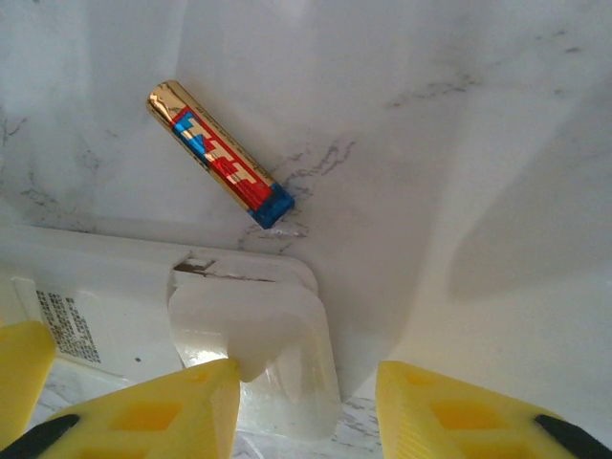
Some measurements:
in-plane offset from the tool axis to the translucent white cover near (x=287, y=372) ... left: 0.5 centimeters, up: 0.3 centimeters
the translucent white cover near (x=287, y=372) z-depth ... 9.1 centimeters
